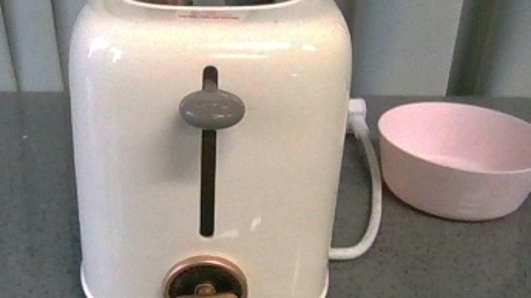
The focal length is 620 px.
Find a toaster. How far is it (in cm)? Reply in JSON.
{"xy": [210, 101], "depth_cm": 23.3}
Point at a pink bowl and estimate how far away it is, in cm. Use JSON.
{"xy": [463, 178], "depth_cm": 39.4}
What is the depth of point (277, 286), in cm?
29.3
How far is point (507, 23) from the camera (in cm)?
61.2
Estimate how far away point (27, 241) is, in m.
0.399
